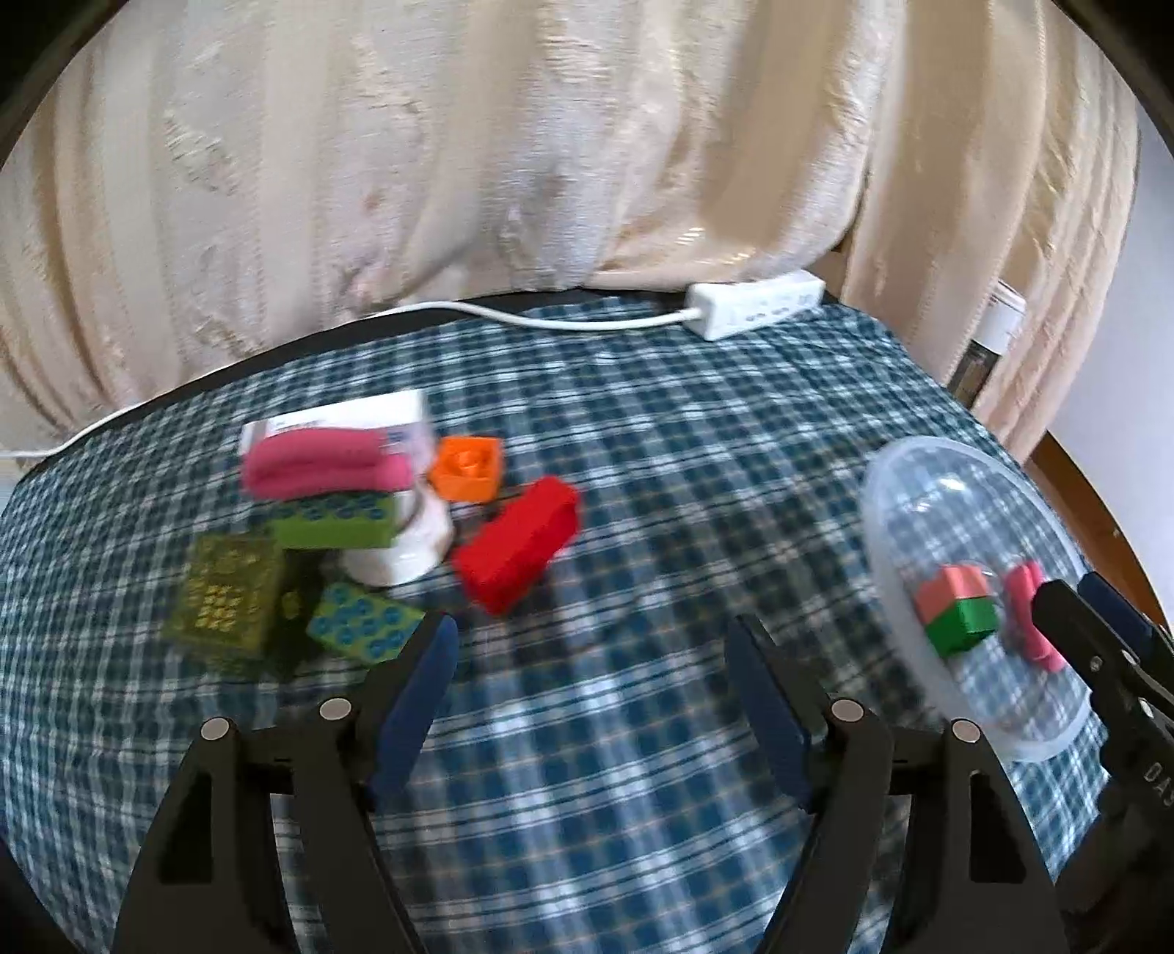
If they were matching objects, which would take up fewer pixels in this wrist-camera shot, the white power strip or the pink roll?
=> the white power strip
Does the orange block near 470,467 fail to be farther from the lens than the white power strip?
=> yes
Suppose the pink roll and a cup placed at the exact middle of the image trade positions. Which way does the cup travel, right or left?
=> left
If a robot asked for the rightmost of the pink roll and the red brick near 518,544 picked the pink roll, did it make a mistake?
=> yes
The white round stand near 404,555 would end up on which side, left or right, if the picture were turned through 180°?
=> right
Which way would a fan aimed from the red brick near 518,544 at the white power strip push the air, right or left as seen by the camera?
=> right
